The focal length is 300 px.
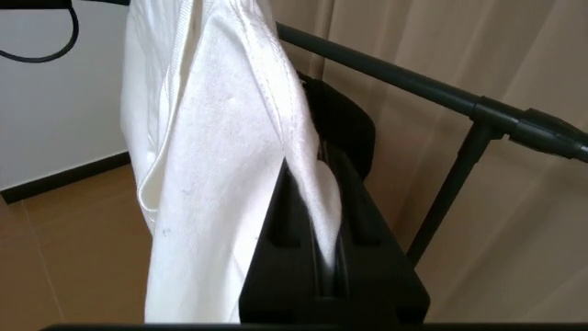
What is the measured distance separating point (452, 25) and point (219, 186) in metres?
0.58

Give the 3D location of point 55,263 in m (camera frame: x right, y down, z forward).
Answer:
(-1.000, 0.403, 1.221)

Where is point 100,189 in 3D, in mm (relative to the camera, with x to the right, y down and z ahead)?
(-1023, 118, 1549)

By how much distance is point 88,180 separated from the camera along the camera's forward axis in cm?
159.4

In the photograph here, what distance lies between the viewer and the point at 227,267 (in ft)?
0.53

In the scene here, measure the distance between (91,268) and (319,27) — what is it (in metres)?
1.30

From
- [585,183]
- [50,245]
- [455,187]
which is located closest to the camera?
[455,187]

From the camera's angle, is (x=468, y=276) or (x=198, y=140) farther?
(x=468, y=276)

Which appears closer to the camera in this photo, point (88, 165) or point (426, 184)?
point (426, 184)

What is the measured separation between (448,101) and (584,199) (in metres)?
0.39

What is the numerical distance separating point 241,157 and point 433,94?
26.8 centimetres

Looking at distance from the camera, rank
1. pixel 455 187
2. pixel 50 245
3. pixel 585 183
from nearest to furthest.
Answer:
pixel 455 187, pixel 585 183, pixel 50 245

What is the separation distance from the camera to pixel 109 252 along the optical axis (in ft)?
4.26

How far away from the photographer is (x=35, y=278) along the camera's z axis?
1163 millimetres

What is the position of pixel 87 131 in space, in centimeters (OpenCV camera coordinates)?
(-98.4, -17.5, 139.4)

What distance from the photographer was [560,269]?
0.56 metres

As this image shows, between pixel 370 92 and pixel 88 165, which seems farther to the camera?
pixel 88 165

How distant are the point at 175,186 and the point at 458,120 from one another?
59.8 cm

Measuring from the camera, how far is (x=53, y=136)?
133.0cm

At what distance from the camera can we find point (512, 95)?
0.52 metres

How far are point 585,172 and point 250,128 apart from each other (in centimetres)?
60.6

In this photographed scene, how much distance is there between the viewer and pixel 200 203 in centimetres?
16.8

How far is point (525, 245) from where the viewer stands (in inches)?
23.17
